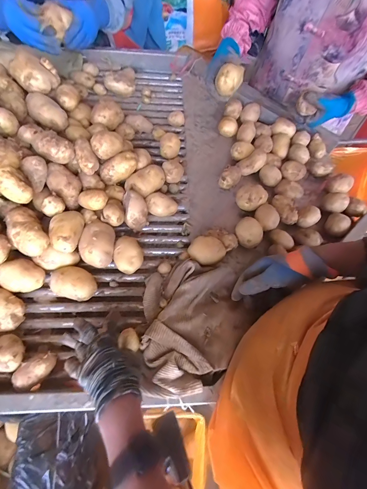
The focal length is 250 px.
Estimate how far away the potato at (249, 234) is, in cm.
58.8
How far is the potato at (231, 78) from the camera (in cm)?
64.7
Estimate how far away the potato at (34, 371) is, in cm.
43.3
